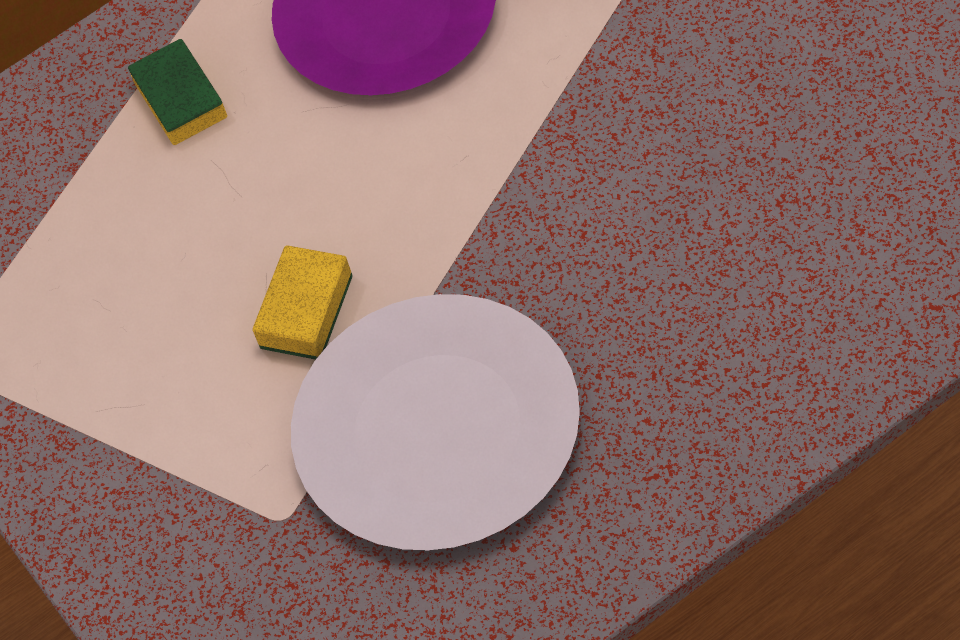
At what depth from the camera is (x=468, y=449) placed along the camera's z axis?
2.50m

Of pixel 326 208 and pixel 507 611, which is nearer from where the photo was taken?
pixel 507 611

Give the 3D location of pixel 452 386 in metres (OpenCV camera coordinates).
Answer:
(-0.026, 0.062, 2.539)

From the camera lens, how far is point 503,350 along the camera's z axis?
8.348 feet

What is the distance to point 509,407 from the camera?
251.9 cm

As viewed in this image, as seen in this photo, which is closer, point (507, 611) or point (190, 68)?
point (507, 611)

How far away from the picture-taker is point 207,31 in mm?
2806

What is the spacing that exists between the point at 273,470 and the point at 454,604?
22.5 centimetres

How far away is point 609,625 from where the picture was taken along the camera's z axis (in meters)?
2.40

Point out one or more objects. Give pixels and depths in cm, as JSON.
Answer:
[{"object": "sponge", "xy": [302, 302], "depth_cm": 257.4}]

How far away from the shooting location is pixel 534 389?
2518mm

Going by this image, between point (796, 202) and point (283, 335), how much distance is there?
0.50 metres

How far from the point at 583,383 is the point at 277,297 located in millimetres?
303

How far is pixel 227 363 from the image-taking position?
102.10 inches

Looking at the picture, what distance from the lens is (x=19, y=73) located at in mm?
2816

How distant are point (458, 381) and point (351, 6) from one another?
1.528ft

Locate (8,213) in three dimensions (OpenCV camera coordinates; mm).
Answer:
(-470, -106, 2725)
